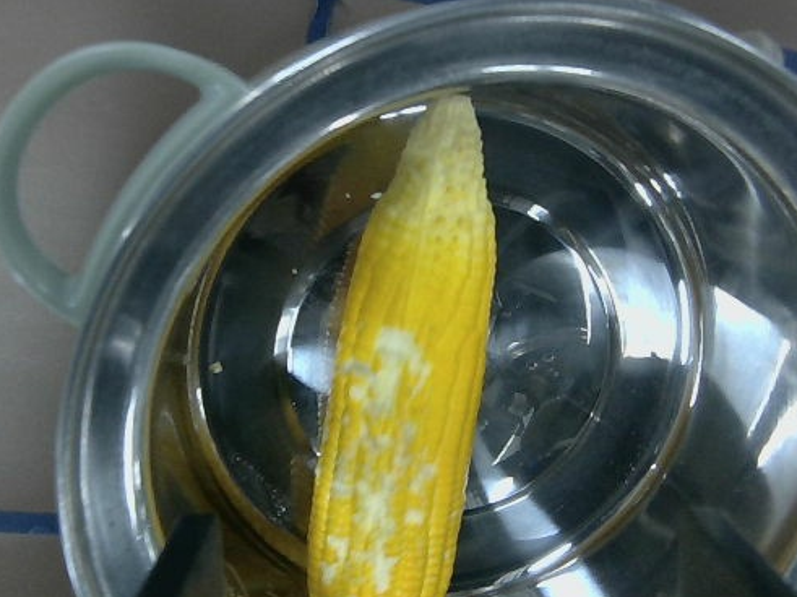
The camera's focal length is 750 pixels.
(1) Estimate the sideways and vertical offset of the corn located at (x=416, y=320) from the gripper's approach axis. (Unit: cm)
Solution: left by 0.4 centimetres / up by 3.1 centimetres
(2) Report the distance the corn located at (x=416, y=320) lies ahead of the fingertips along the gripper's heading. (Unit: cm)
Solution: 7.3 centimetres
